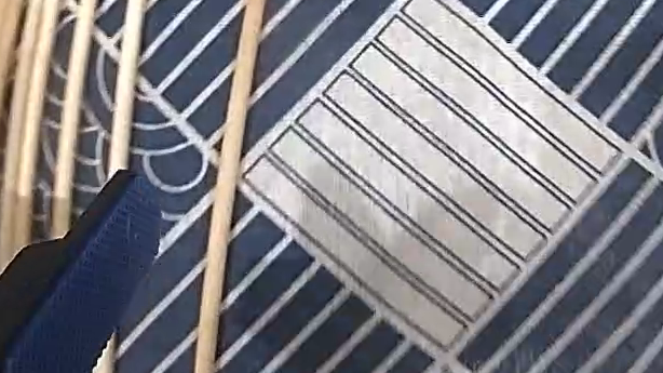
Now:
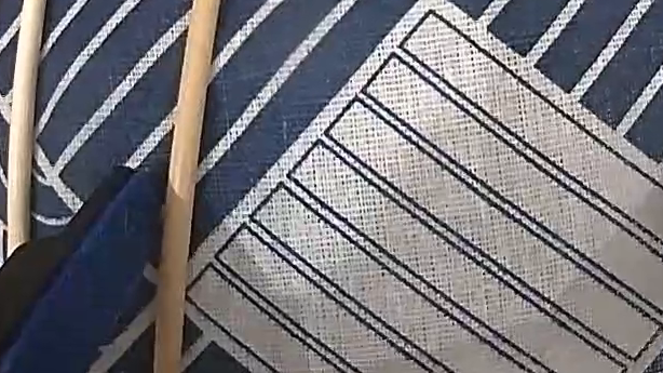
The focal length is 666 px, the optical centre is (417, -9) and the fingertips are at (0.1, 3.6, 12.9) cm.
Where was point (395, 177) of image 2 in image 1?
[394, 95]
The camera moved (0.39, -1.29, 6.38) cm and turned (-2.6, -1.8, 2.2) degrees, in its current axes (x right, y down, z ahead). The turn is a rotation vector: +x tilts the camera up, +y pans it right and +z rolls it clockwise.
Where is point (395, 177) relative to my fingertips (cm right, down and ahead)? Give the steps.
Match in image 1: (394, 95)
Lens distortion: small
With the camera's turn undone = (394, 95) rotated by (2.6, 1.8, -2.2) degrees = (418, 65)
Shift in y = 65 - 177 = -112 px
Pixels from centre = 65 - (-9) = 74 px
Depth = (focal length * move down - pixels from centre * move ahead) / shift = (666 * (-1.29) - 74 * 6.38) / (-112) = (-859.14 - 472.12) / (-112) = -1331.26 / (-112) = 11.9 cm
Right of the camera = (x - centre x) * depth / focal length = (395 - 417) * 11.9 / 666 = -0.4 cm
Down from the camera = (y - centre y) * depth / focal length = (177 - (-9)) * 11.9 / 666 = 3.3 cm
Offset = (right, down, depth) - fingertips = (-0.4, 3.3, 11.9) - (0.1, 3.6, 12.9) = (-0.5, -0.3, -1.0) cm
Is that point where the fingertips would close? yes
